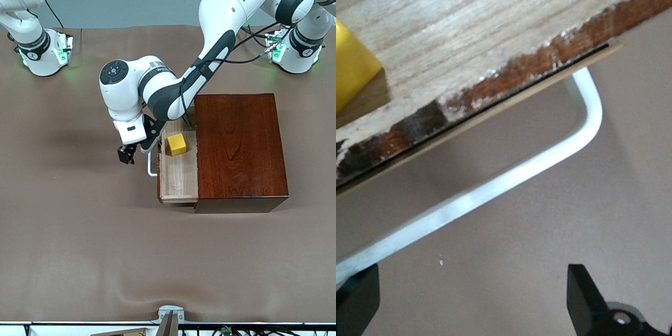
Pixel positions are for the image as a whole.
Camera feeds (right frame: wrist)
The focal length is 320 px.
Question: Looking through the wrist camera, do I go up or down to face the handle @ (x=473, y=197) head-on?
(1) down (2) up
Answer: (2)

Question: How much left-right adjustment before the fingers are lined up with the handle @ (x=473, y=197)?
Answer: right by 0.3 centimeters

